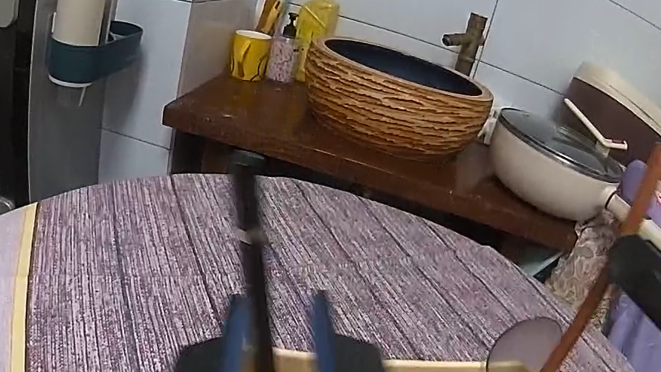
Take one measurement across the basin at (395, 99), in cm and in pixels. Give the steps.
Physical size ~ 34.9 cm
Edges: (302, 74), (481, 131)
Size in the image = sqrt((481 - 302)**2 + (131 - 74)**2) = 188 px
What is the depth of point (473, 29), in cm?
93.4
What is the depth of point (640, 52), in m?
0.903
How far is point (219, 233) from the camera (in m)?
0.484
